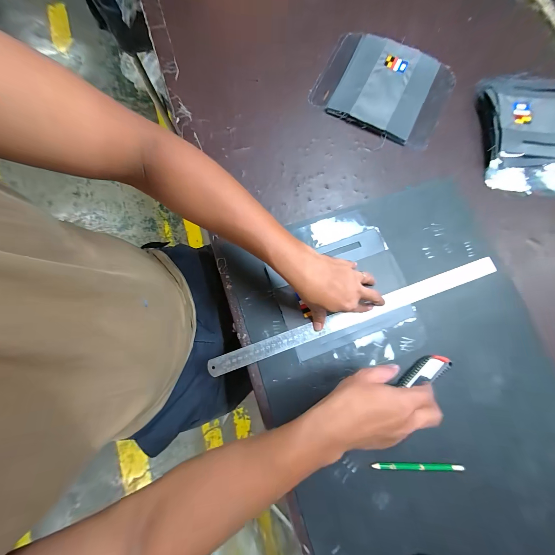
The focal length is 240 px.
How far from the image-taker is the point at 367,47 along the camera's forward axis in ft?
1.72

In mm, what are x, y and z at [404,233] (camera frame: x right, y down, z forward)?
(240, -83, 444)

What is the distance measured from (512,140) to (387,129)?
238mm

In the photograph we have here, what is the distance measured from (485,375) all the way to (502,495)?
167 mm

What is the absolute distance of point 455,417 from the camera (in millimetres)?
374

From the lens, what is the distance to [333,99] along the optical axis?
0.50 m

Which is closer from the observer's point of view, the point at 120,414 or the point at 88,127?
the point at 88,127

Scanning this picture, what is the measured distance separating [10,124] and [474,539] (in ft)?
2.30

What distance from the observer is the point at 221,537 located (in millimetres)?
247

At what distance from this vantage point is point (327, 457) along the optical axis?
0.26 meters

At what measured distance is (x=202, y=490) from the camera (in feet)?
0.85

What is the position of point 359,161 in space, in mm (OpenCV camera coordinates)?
(165, -234, 476)

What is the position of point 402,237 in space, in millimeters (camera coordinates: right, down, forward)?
(236, -74, 443)

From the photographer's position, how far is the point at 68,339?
21.6 centimetres

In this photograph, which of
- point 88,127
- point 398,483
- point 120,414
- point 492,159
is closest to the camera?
point 88,127

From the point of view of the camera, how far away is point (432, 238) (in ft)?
1.46

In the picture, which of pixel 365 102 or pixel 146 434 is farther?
pixel 365 102

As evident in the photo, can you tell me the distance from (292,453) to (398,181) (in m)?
0.48

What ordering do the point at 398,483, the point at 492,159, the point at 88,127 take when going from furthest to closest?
the point at 492,159 → the point at 398,483 → the point at 88,127

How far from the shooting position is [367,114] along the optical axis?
0.49m

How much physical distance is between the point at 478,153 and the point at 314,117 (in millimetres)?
338

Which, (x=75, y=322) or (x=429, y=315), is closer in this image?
(x=75, y=322)

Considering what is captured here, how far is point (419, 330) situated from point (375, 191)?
0.27 metres
